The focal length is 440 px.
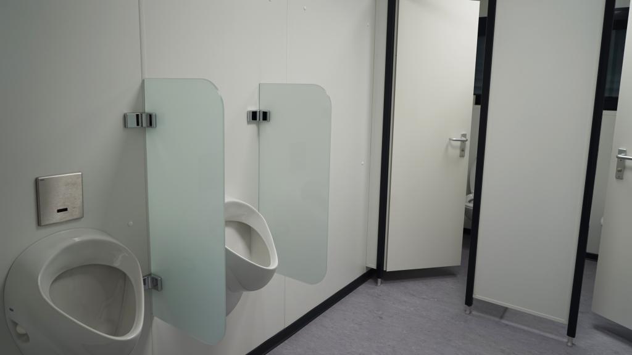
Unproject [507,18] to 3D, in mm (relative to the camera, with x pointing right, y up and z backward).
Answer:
(991, 824, -2266)

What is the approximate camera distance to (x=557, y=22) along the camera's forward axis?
84.4 inches

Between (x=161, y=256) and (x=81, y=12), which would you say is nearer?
(x=81, y=12)

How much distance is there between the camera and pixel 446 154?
2.92m

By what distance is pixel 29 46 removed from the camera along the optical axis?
1.13 meters

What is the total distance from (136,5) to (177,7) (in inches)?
6.2

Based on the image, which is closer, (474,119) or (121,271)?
(121,271)

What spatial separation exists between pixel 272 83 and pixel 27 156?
1.00 meters

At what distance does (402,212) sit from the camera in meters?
2.88

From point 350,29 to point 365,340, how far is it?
1701 millimetres

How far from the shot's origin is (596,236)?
3305 mm

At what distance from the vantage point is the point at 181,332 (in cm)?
164

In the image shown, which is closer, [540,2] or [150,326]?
[150,326]

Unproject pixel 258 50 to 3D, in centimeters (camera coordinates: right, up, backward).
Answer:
(-25, 54, -186)

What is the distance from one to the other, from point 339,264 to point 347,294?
0.25 metres

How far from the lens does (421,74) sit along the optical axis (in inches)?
108

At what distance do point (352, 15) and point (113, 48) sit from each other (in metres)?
1.50

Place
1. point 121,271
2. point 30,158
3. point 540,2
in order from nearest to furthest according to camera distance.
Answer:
point 30,158 → point 121,271 → point 540,2

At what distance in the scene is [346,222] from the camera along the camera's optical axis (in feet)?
8.81

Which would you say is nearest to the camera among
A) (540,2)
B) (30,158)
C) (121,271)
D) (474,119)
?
(30,158)

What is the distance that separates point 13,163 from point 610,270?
269 cm

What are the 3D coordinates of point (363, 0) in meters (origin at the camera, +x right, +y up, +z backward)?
(0.28, 1.04, -2.56)

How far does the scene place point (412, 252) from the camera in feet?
9.71
